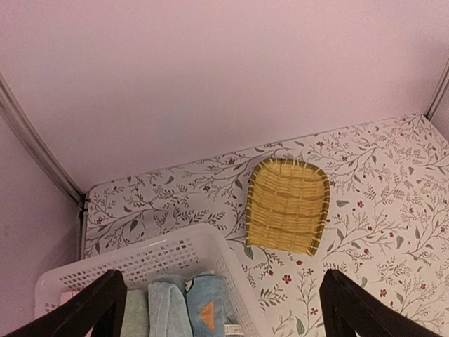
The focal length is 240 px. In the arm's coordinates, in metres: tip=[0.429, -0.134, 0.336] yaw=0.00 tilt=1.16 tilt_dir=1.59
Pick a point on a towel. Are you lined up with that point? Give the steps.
Towel: pixel (169, 316)
Going straight down, the gripper lands at: (235, 322)
Offset right in the image ≈ -0.098 m
Offset up in the image ≈ 0.006 m
Image right, in the arm's axes = (cos(yaw), sin(yaw)) = (cos(0.00), sin(0.00)) = (1.000, 0.000)
Image up, in the arm's axes = (-sin(yaw), cos(yaw)) = (0.000, 1.000)
Move = offset right × image right + offset up × image up = -0.098 × (1.000, 0.000) + 0.006 × (0.000, 1.000) = (-0.098, 0.006) m
Goal = tip + move = (0.429, -0.134) + (-0.098, 0.006) = (0.331, -0.128) m
Length of the move = √((-0.098)² + 0.006²) = 0.098 m
Lined up (within 0.02 m)? 0.098 ≥ 0.02, so no
